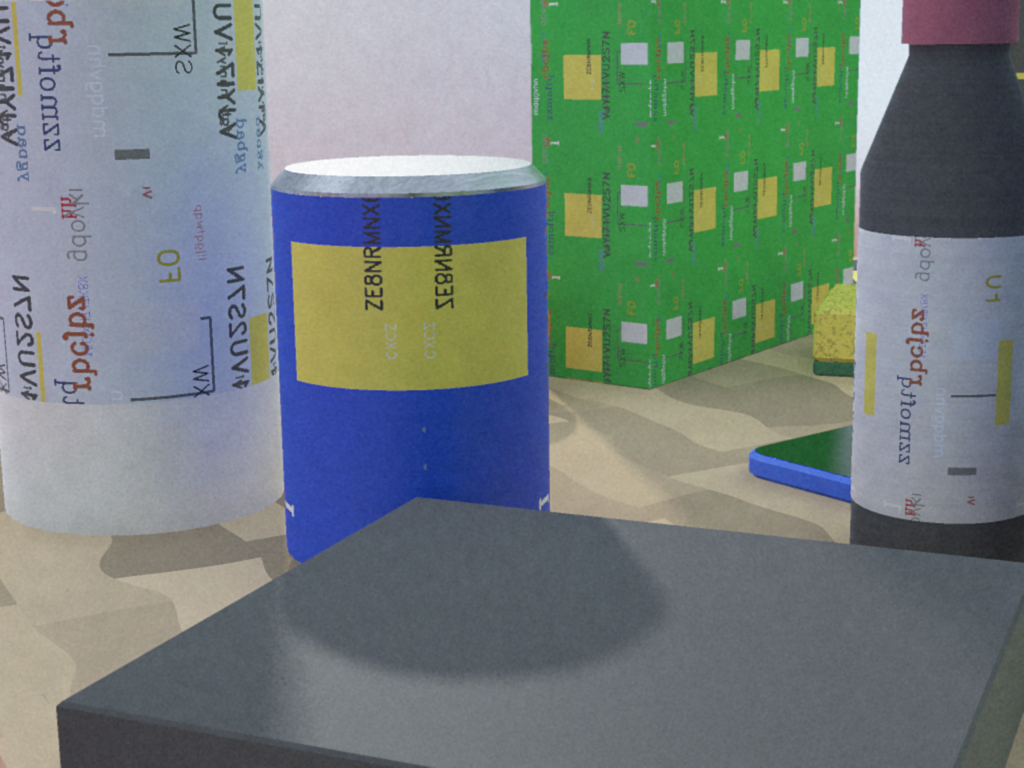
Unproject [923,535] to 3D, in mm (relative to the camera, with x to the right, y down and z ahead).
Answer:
(110, 41, 447)

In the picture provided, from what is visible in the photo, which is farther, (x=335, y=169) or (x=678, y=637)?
(x=335, y=169)

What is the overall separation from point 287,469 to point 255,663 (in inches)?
5.58

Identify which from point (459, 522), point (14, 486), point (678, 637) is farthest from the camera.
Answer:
point (14, 486)

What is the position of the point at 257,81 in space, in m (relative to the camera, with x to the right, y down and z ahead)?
(-0.077, -0.091, 0.502)

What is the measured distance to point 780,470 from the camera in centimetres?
53.6

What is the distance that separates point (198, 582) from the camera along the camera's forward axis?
1.484 feet

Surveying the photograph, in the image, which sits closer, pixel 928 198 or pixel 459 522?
pixel 459 522

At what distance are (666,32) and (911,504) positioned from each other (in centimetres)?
27.7

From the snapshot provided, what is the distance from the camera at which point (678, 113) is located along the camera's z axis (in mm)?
674

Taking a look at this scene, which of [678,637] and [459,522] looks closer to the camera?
[678,637]

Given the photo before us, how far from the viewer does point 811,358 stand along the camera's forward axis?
0.741 m

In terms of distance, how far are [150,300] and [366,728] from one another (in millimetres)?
229

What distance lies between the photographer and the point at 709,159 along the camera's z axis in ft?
2.292

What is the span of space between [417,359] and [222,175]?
106 millimetres

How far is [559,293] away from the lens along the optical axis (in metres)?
0.699

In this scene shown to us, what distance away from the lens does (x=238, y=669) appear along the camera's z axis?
312 millimetres

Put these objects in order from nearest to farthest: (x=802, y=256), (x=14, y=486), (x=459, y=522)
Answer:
(x=459, y=522)
(x=14, y=486)
(x=802, y=256)

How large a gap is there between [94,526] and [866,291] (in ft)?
0.768

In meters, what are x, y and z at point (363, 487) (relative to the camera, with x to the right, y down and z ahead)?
(-0.038, 0.027, 0.432)

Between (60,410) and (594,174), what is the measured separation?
0.268m

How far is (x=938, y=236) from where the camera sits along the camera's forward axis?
43.0cm

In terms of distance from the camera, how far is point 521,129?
4.651 metres
